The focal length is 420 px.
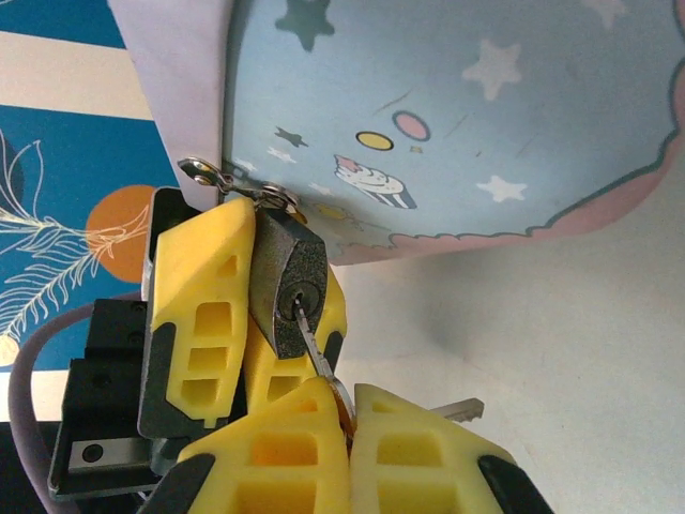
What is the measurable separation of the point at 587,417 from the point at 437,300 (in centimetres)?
9.4

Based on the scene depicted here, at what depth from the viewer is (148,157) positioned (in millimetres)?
683

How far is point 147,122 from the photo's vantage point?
2.224 feet

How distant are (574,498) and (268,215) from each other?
121 mm

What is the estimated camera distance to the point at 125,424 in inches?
5.89

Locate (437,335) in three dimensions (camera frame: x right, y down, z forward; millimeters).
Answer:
(47, 38, 204)

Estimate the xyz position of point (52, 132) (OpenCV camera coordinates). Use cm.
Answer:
(-44.4, -19.3, 64.3)

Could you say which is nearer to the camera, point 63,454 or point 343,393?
point 343,393

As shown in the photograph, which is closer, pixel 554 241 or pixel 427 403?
pixel 554 241

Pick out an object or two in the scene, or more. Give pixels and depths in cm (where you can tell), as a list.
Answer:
- pale blue tin [460,129]
- key [311,344]: 10.4 cm
- padlock [289,281]: 10.7 cm

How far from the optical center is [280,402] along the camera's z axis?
0.082 metres

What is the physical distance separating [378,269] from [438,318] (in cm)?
8.7

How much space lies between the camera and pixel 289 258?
10.4cm

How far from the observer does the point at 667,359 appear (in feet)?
0.320

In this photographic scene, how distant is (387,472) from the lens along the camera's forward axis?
0.060 metres

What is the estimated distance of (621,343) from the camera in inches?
4.30

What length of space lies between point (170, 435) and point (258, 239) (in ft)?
0.216

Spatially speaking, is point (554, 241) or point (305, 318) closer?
point (305, 318)
